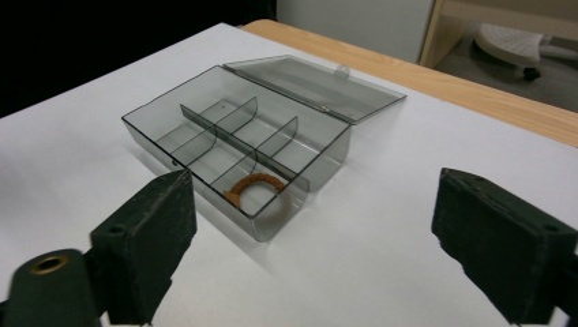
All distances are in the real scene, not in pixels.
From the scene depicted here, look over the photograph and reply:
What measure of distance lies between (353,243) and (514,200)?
0.157 metres

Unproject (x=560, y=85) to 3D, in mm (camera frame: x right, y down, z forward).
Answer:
(1249, -358, 1350)

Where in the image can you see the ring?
[252,185]

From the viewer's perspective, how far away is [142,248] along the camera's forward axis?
0.067 metres

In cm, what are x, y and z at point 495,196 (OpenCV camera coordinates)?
(5.4, 0.9, 7.7)

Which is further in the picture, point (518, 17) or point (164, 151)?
point (518, 17)

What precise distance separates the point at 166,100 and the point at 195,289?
194 millimetres

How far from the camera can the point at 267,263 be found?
217 mm

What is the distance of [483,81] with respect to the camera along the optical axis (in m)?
1.410

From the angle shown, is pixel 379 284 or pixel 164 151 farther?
pixel 164 151

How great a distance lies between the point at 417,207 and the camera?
0.791ft

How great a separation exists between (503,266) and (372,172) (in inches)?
7.93

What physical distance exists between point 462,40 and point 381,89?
1.721 m

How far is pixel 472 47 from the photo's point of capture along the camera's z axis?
5.411 ft

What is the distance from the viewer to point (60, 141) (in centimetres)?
33.4

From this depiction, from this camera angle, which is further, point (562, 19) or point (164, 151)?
point (562, 19)

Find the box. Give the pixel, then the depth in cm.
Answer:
(205,126), 31.7 cm

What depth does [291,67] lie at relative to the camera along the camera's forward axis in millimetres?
400

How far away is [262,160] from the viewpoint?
0.896 feet
